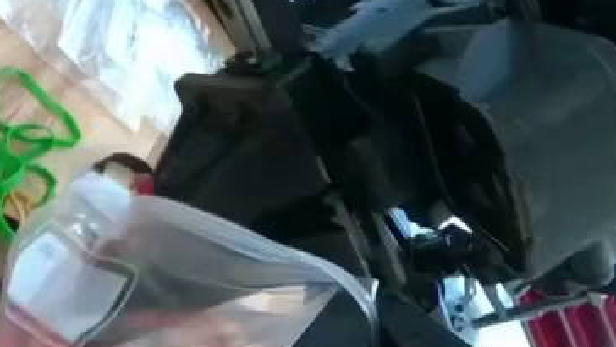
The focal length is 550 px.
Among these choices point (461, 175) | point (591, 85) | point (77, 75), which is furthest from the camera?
point (77, 75)

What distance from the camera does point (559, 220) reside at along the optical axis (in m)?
0.12

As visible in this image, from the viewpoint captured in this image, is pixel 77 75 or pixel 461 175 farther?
pixel 77 75

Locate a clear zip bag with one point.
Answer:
[171,310]

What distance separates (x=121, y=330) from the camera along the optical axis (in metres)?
0.13

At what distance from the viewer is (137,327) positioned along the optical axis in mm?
129

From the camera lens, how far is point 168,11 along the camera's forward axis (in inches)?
21.54

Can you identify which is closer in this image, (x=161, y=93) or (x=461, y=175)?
(x=461, y=175)

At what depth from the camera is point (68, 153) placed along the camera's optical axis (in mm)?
371

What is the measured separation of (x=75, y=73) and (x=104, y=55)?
0.04 m

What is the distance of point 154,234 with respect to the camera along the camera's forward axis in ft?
0.43

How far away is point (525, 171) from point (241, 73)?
0.08 m

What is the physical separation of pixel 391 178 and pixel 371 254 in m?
0.03

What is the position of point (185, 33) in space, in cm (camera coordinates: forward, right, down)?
(56.0, -12.1, -13.8)

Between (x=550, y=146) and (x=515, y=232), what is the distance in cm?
2.1

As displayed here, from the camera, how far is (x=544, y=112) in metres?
0.12

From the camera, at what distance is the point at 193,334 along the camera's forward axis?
0.13m

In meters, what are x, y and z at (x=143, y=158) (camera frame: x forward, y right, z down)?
(0.431, -0.128, -0.011)
